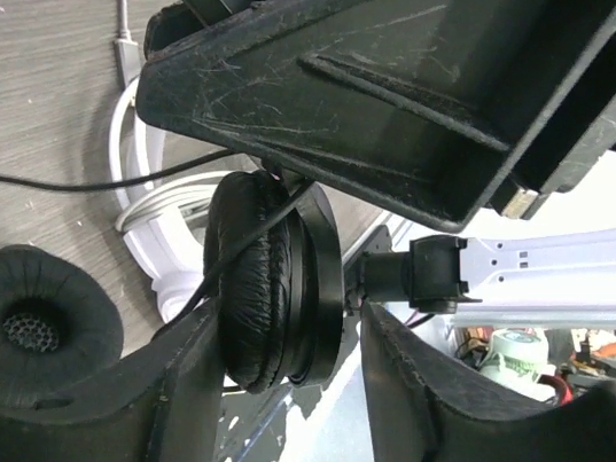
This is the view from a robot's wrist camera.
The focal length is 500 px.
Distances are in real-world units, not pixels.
Prompt: Determine the distance from the spot at pixel (x=188, y=319) to the spot at pixel (x=324, y=8).
Response: Approximately 7.6 centimeters.

Prompt: Give the depth of the spot at pixel (x=187, y=240) relative to the camera.
Response: Approximately 31.3 centimeters.

Prompt: Now find how far the spot at pixel (x=278, y=103) is from the spot at pixel (x=187, y=240).
Response: Approximately 22.0 centimeters.

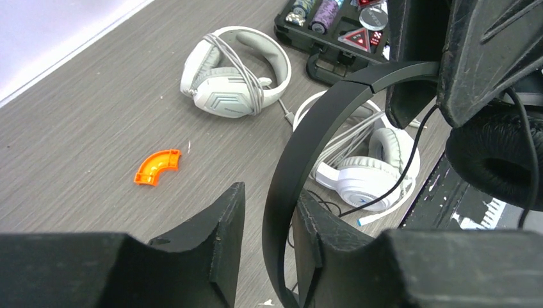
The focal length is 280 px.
Prompt: Determine the distance from the spot at pixel (x=36, y=53) to the spot at pixel (x=312, y=138).
Response: Approximately 66.6 centimeters.

Prompt: Give the depth of the spot at pixel (x=70, y=51) relative to the camera.
Response: Approximately 57.5 centimeters.

Prompt: Now find how far the spot at pixel (x=70, y=51) is from the spot at pixel (x=246, y=187).
Response: Approximately 47.8 centimeters.

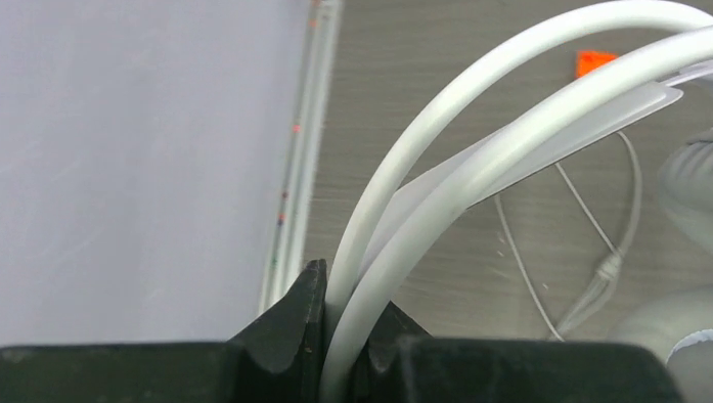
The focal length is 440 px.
Prompt: Determine the distance from the spot at pixel (x=82, y=254) to the spot at pixel (x=44, y=340).
Response: Approximately 7.7 centimeters.

Prompt: Give the depth of the spot at pixel (x=598, y=232) relative to the camera.
Response: Approximately 45.3 centimeters.

Prompt: Now find how far the spot at pixel (x=562, y=167) is from the spot at pixel (x=598, y=232).
Response: Approximately 7.8 centimeters.

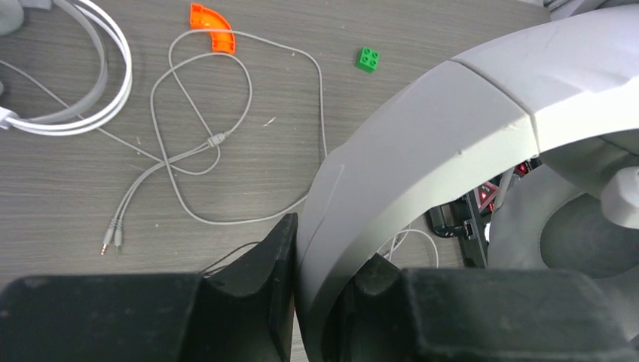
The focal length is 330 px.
Prompt: Determine the distance from the spot at pixel (x=120, y=169) to the spot at pixel (x=444, y=188).
Response: Approximately 47.1 centimeters.

Prompt: Give the depth of the spot at pixel (x=444, y=188) relative to the camera.
Response: Approximately 6.7 centimeters.

Prompt: Now find how far the spot at pixel (x=461, y=219) is from the spot at pixel (x=79, y=216).
Response: Approximately 58.6 centimeters.

